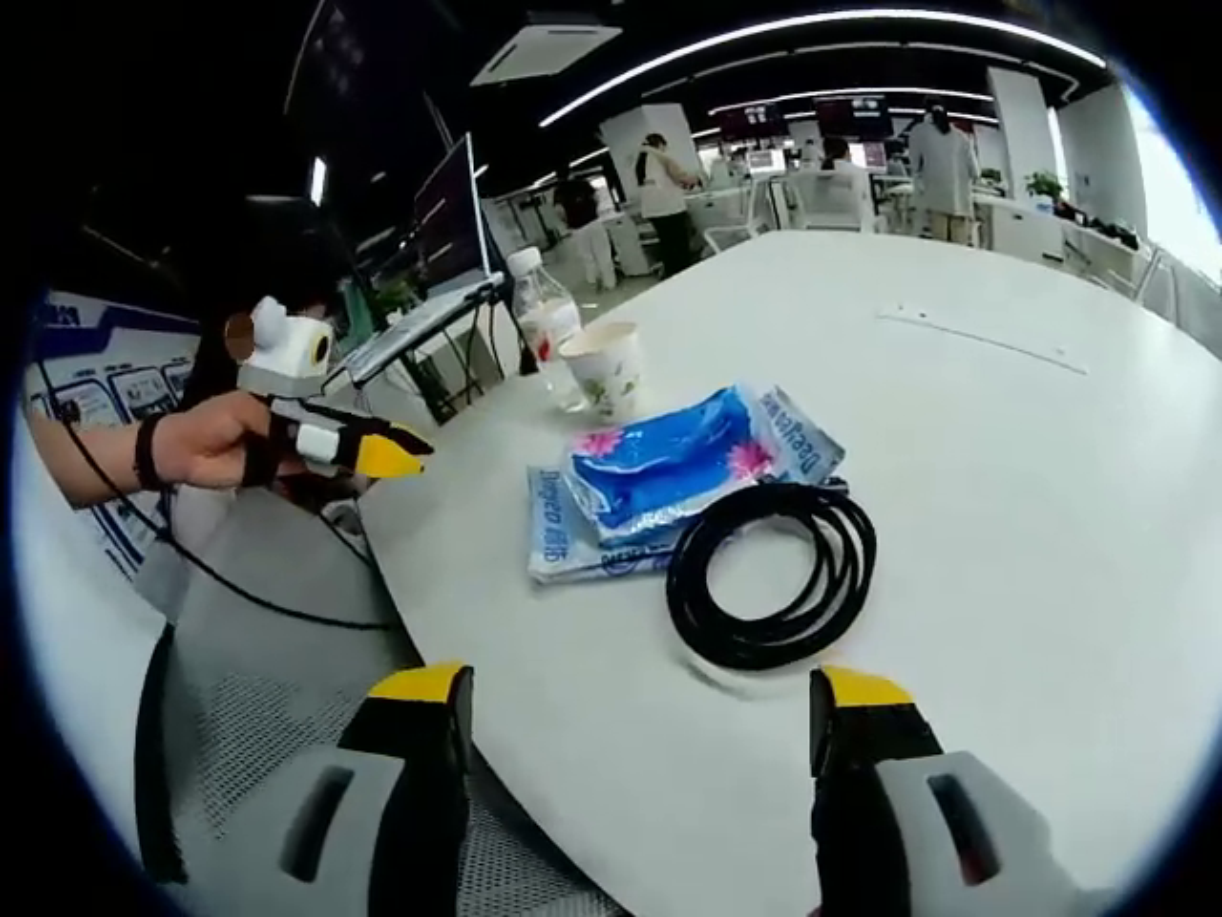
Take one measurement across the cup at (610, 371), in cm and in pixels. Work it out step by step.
Physical size ≈ 6.0 cm
Endpoints: (581, 387), (642, 356)
Size in the image = √((642 − 581)² + (387 − 356)²) = 68 px
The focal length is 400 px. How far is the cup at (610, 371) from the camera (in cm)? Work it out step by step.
Depth = focal length × physical size / size in the image = 400 × 6.0 / 68 = 35.3 cm
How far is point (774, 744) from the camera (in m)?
0.143
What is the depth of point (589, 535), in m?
0.262
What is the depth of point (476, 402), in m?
0.559
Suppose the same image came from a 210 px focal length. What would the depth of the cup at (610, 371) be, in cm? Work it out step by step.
Depth = focal length × physical size / size in the image = 210 × 6.0 / 68 = 18.5 cm
